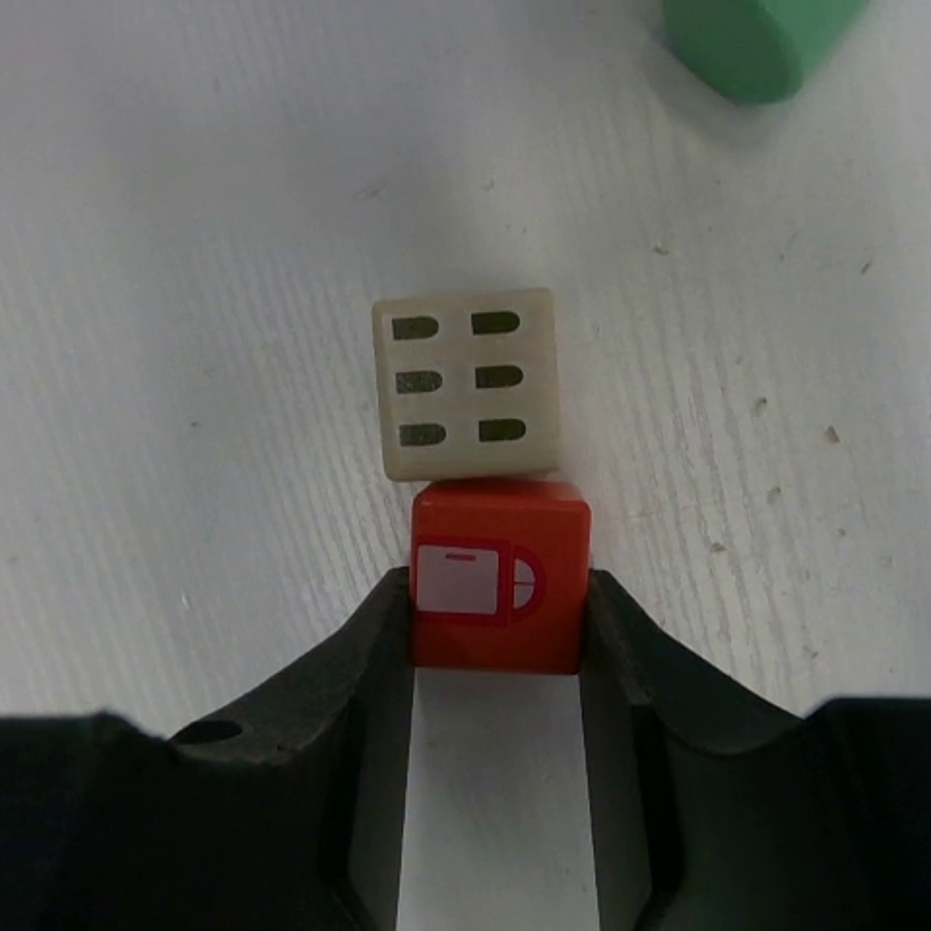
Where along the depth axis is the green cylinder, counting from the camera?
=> Looks like 4.9 in.
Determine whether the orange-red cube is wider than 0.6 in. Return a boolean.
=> True
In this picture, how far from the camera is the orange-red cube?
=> It's 4.8 in away.
